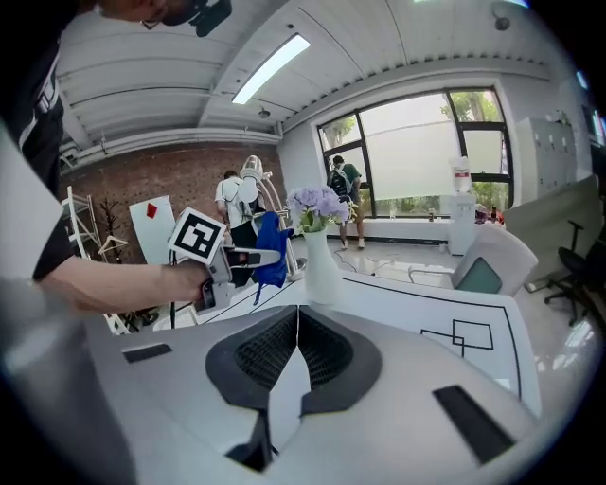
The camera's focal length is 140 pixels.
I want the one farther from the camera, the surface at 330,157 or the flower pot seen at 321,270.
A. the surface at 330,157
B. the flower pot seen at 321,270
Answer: A
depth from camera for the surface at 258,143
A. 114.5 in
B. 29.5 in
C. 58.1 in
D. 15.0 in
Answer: A
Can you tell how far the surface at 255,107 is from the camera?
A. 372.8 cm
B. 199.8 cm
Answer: B
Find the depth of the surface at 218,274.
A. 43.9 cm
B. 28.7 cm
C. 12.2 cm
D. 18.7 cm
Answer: D
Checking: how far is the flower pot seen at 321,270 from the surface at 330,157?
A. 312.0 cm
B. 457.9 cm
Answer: A
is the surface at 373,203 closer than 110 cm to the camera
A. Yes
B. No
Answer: B
